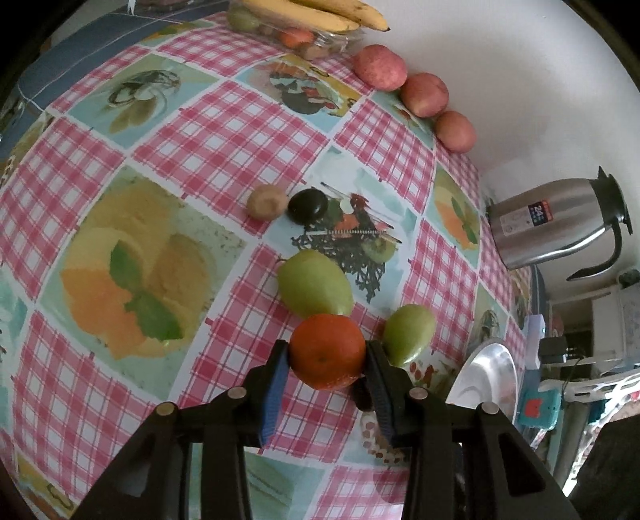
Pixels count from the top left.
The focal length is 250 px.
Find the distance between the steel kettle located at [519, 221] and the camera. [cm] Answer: 29.7 centimetres
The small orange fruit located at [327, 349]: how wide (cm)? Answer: 3.6 centimetres
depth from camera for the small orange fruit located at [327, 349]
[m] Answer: 0.108 metres
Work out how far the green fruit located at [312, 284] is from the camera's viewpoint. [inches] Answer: 5.3 inches
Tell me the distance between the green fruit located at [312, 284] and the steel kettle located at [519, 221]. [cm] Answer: 37.4 centimetres
